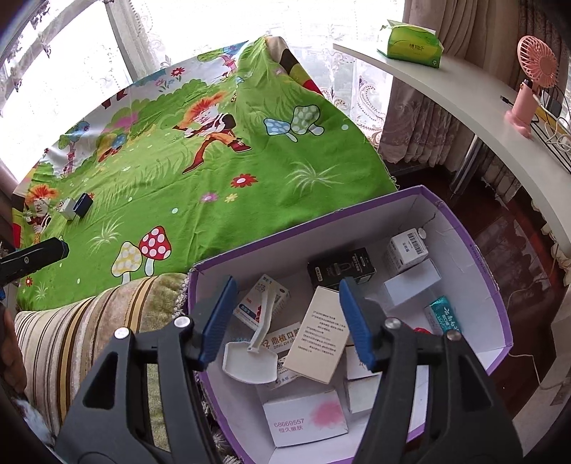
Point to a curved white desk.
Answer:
(463, 104)

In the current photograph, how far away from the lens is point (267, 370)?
21.3cm

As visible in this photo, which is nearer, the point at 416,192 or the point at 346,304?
the point at 346,304

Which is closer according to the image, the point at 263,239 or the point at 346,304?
the point at 346,304

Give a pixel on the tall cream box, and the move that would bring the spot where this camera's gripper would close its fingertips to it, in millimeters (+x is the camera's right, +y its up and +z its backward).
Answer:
[319,337], offset (29, -78, -65)

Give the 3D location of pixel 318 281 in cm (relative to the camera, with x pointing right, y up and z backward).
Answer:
(3.7, -7.5, -26.7)

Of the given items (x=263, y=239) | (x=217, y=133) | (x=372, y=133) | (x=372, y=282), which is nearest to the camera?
(x=263, y=239)

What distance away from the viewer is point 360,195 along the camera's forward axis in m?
0.253

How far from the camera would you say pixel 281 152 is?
289 mm

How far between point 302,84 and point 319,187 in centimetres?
18.7

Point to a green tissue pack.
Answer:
[412,48]

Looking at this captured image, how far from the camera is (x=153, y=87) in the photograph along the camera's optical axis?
18.38 inches

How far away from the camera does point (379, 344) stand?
0.218ft

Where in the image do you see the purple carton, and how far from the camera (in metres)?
(474, 246), 0.183 metres

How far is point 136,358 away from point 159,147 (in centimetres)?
45.4

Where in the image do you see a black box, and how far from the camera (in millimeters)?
(340,268), 274 millimeters

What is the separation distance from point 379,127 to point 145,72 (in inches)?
37.70

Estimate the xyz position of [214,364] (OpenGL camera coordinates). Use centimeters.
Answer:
(-7.6, -14.5, -18.1)

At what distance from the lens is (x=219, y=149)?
0.345 meters

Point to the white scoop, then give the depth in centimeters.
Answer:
(255, 352), 21.7 centimeters

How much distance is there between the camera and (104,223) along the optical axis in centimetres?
28.7

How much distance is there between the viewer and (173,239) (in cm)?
24.9

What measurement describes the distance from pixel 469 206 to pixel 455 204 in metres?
0.577
